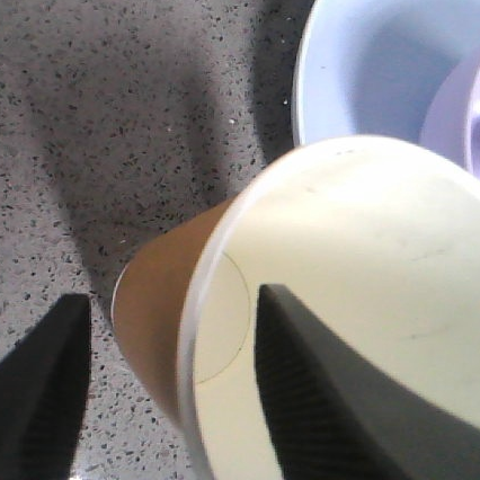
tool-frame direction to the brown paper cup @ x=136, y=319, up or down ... down
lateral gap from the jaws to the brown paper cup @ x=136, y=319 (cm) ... left: 1
